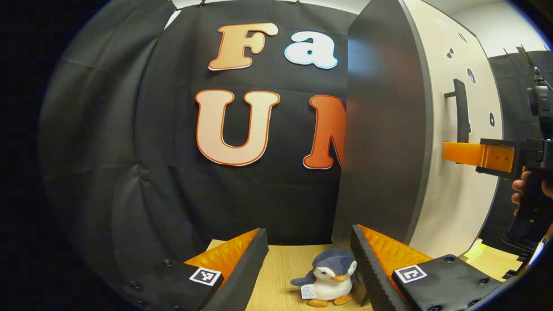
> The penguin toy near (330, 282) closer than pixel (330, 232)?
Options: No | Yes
Yes
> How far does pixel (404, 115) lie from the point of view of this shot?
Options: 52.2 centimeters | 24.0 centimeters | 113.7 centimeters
24.0 centimeters
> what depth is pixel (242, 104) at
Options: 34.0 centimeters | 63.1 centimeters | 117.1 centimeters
63.1 centimeters
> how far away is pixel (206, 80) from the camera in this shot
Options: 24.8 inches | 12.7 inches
24.8 inches
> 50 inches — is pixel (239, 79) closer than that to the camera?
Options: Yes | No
Yes
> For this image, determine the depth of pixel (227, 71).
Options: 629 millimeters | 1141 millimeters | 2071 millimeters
629 millimeters
